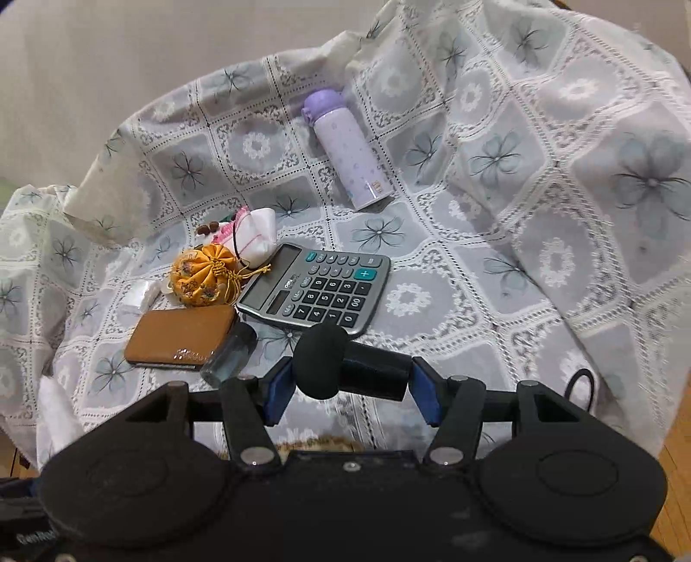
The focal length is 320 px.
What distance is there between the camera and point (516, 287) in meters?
0.285

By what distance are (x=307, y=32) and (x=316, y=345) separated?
1.631 ft

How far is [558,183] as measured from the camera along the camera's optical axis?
0.227 m

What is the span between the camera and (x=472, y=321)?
0.267 m

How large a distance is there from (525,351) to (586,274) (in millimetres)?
84

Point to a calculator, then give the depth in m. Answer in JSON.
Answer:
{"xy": [320, 290], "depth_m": 0.339}

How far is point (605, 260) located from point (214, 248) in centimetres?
40.1

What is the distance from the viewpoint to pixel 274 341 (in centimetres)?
30.6

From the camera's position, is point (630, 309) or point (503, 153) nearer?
point (630, 309)

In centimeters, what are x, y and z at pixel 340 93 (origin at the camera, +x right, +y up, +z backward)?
(-2.0, 29.8, -43.6)

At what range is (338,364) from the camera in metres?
0.133

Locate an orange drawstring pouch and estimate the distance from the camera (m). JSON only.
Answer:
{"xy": [203, 277], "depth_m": 0.348}

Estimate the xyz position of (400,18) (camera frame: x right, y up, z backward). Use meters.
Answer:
(0.068, 0.392, -0.348)

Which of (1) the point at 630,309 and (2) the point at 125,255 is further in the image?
(2) the point at 125,255

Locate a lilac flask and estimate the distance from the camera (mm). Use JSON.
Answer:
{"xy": [350, 160], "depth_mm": 429}

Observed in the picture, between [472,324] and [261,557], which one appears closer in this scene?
[261,557]

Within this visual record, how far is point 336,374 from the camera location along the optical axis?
0.433 ft

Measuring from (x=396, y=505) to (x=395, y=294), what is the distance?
0.918 feet

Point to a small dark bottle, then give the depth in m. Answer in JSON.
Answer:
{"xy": [229, 355], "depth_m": 0.280}

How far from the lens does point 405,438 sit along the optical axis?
22.1 centimetres

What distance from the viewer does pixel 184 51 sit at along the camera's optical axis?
369 millimetres

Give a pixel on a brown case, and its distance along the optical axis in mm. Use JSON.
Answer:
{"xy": [182, 331], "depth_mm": 322}
